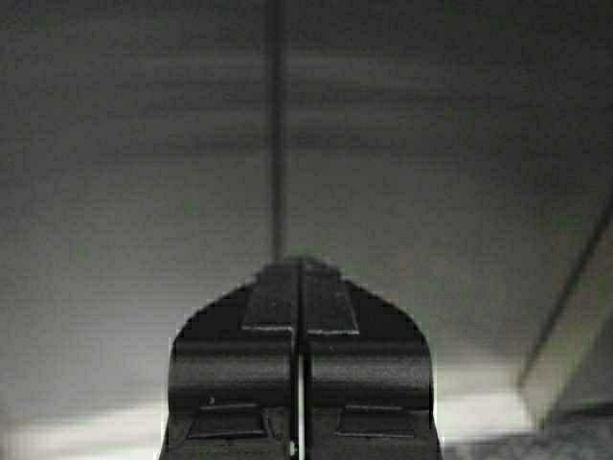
Q: How far away from the viewer does the spot at pixel 535,78 sit?
A: 64.6 cm
Q: Compute the depth of the spot at pixel 24,276 in camera coordinates.
A: 66.4 cm
Q: Range to the spot at pixel 128,202?
A: 71.1 cm
Q: The spot at pixel 435,217 or the spot at pixel 331,88, farther from camera?
A: the spot at pixel 435,217
Q: Estimate the camera's range to the spot at pixel 174,140.
A: 65.6 cm
Q: Depth of the spot at pixel 234,136 from the viewer?
A: 66.2 cm
